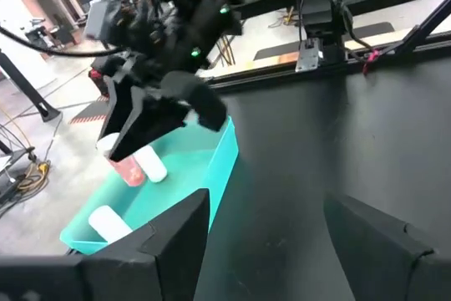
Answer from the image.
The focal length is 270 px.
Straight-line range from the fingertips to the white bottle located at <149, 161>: forty centimetres.
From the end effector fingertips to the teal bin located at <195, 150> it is forty-three centimetres.
